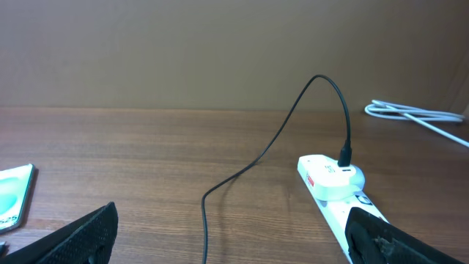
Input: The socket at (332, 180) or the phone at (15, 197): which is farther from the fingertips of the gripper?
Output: the phone
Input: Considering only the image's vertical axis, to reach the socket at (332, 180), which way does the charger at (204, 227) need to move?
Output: up
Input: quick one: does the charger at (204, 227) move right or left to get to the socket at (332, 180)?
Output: right
